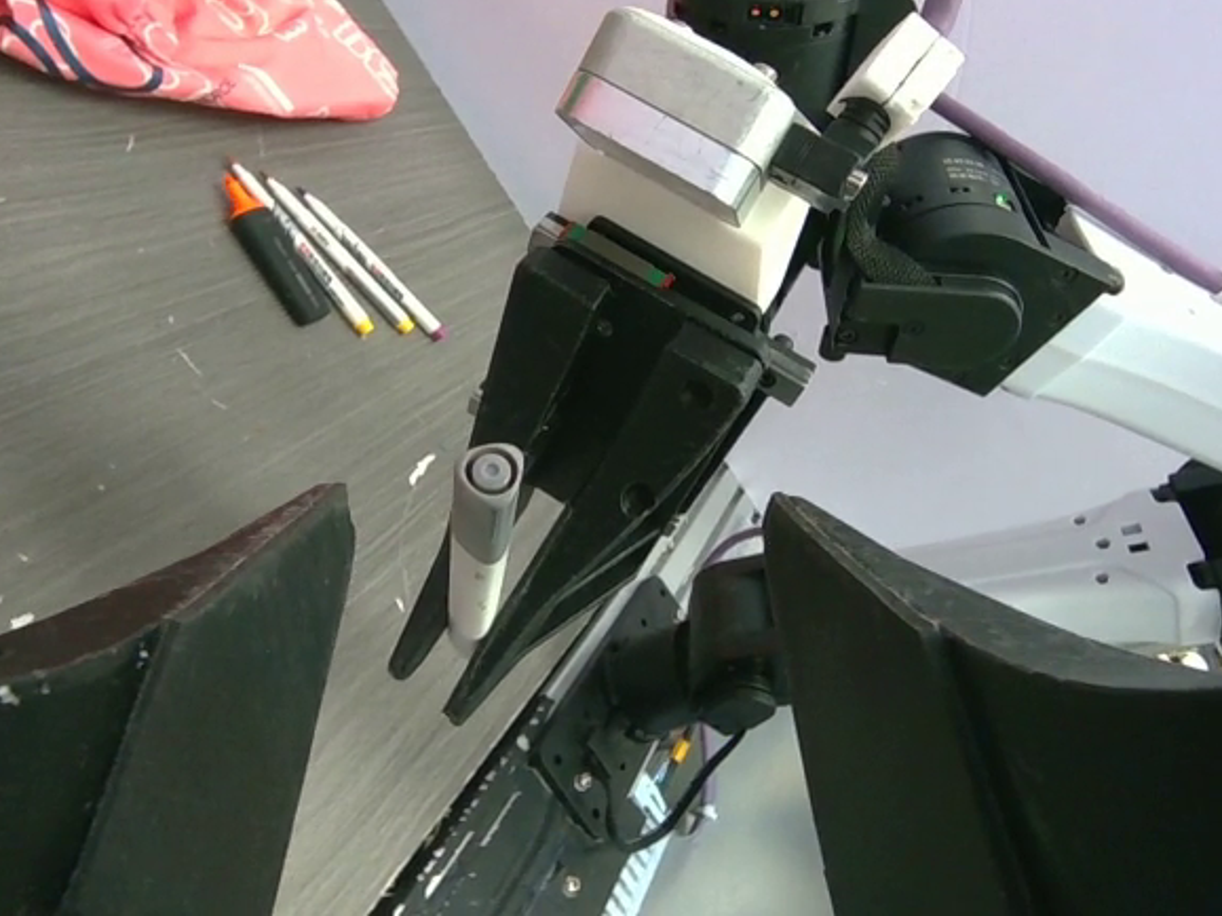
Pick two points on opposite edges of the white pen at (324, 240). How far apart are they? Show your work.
True span ≈ 13.0 cm
Edge pixels: (265, 176), (409, 331)
Span in the image = sqrt((409 - 265)^2 + (331 - 176)^2) = 212 px
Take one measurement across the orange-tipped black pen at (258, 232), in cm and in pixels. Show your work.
True span ≈ 9.8 cm
Edge pixels: (224, 180), (316, 319)
Span in the image = sqrt((316 - 224)^2 + (319 - 180)^2) = 167 px
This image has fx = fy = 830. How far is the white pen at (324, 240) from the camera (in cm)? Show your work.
Depth = focal length * true span / span in the image = 830 * 13.0 / 212 = 50.9 cm
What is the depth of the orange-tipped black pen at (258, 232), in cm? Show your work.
Depth = focal length * true span / span in the image = 830 * 9.8 / 167 = 48.7 cm
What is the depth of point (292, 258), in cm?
49.1
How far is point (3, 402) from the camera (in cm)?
35.1
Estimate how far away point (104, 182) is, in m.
0.435
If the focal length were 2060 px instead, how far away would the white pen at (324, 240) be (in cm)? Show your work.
Depth = focal length * true span / span in the image = 2060 * 13.0 / 212 = 126.3 cm
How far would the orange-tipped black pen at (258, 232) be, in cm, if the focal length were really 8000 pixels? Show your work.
Depth = focal length * true span / span in the image = 8000 * 9.8 / 167 = 469.5 cm
